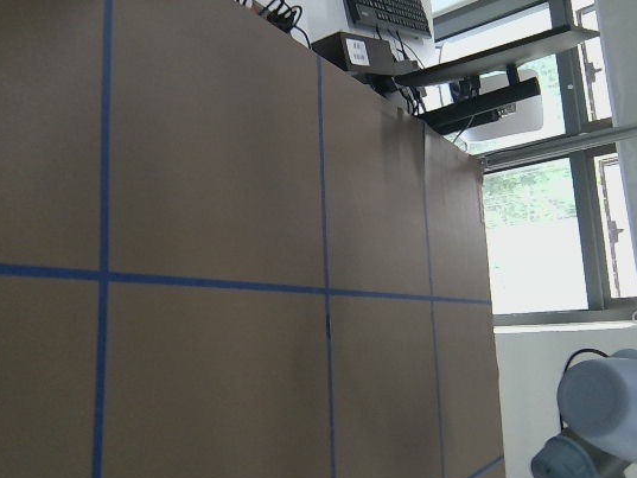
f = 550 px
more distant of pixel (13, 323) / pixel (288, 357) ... pixel (288, 357)
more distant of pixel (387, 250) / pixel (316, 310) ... pixel (387, 250)
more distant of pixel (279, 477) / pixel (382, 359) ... pixel (382, 359)
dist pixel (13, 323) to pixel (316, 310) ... 44 cm
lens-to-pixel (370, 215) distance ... 99 cm
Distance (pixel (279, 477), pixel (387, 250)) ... 47 cm
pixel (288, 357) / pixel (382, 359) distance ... 27 cm
